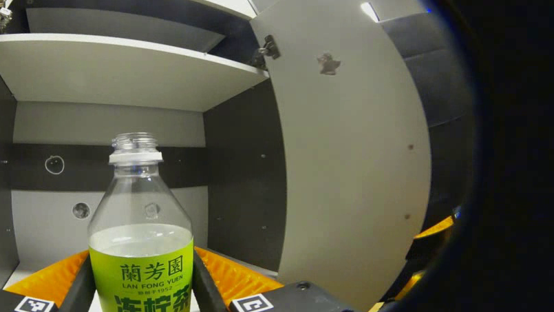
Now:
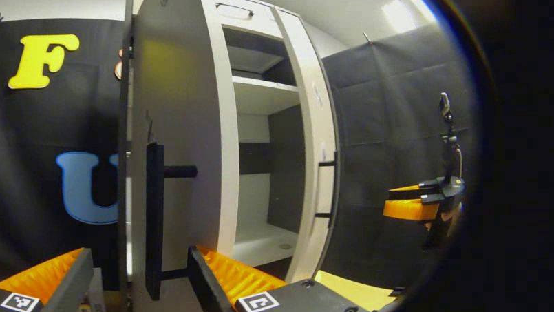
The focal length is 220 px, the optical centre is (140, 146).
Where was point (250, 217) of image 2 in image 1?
hidden
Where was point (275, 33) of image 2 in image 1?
out of view
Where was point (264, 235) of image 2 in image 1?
hidden
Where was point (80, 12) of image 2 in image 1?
hidden
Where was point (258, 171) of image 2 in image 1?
[190, 184]
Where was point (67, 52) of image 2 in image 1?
out of view
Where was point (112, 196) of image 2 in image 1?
hidden
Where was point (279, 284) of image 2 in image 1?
on the gripper
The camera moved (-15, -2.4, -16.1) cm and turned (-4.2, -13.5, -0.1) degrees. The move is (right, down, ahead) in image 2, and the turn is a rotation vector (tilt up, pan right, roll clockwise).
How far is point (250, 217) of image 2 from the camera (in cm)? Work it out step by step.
In image 1: hidden, so can't triangulate
Depth ≈ 67.3 cm
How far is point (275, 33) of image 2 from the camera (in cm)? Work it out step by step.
In image 1: out of view, so can't triangulate
Depth ≈ 43.1 cm
